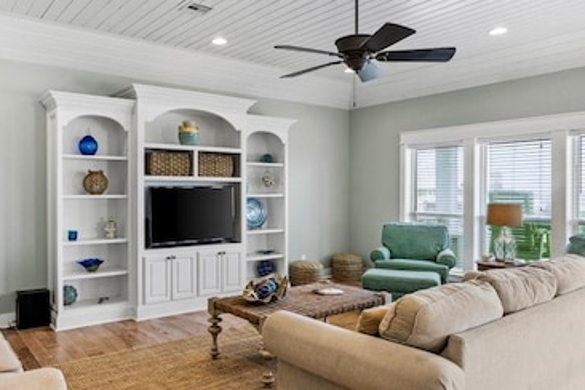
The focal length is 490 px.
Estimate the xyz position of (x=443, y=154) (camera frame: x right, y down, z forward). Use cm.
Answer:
(192, -52, 660)

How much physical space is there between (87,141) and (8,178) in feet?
2.67

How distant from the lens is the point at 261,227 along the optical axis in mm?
6346

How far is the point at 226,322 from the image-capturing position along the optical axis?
16.0 feet

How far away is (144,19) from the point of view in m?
4.36

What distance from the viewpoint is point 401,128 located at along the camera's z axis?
22.8 feet

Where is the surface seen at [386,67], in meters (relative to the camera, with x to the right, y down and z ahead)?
(1.14, -1.59, 6.36)

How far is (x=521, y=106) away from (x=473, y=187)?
1.06 metres

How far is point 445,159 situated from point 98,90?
4.35 meters

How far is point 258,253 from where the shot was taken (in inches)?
248

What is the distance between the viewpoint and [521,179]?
19.3ft

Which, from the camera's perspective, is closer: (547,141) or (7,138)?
(7,138)

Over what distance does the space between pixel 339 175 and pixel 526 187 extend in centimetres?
253

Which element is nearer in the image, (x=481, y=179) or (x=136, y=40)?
(x=136, y=40)

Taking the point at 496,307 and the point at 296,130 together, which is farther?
the point at 296,130

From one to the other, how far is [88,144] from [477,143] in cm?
450

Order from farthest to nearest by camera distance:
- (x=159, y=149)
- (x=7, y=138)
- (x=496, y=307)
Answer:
(x=159, y=149) → (x=7, y=138) → (x=496, y=307)

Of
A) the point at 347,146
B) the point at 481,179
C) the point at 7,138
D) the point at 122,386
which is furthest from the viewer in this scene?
the point at 347,146

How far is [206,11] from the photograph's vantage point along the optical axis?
4231mm

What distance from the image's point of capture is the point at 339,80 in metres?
6.97

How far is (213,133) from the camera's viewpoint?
19.4 ft

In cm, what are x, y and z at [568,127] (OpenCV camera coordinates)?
(282, -69, 544)

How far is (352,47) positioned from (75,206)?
126 inches
